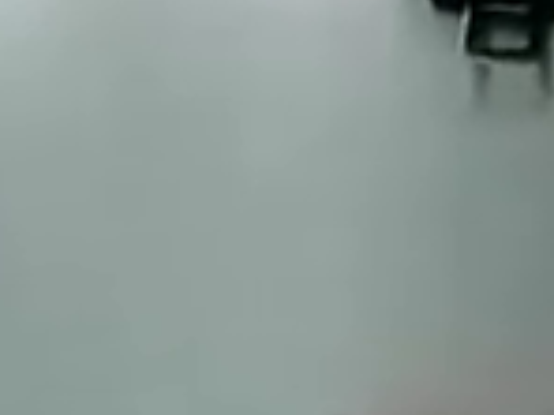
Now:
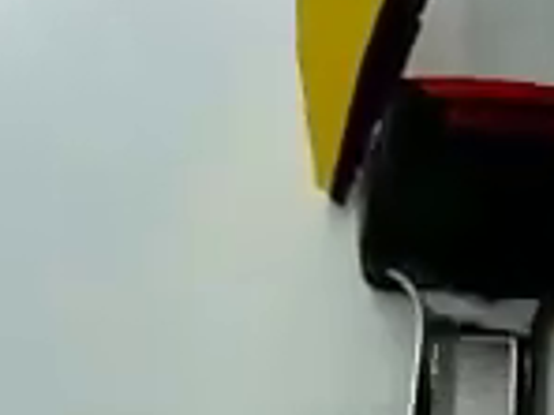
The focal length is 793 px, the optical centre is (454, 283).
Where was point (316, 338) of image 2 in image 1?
[321, 343]
